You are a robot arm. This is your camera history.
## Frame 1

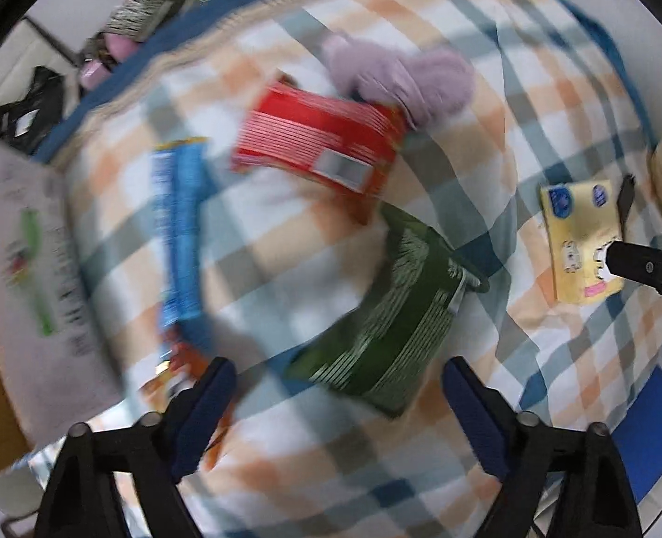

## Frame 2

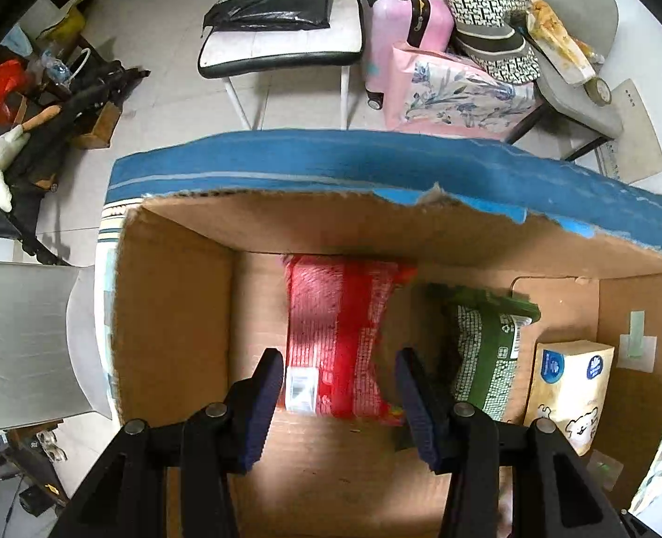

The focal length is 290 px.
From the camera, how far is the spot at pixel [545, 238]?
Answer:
0.094 meters
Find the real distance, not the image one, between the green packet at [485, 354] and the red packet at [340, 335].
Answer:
0.082 meters
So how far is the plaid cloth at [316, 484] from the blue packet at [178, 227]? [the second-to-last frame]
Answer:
0.205 meters
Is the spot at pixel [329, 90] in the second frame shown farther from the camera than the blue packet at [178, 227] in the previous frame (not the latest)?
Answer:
yep
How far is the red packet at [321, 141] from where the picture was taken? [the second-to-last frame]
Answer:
0.153 meters
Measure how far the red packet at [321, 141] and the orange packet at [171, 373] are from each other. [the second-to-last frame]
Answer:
0.167 meters
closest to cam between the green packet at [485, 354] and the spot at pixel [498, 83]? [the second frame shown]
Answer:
the green packet at [485, 354]
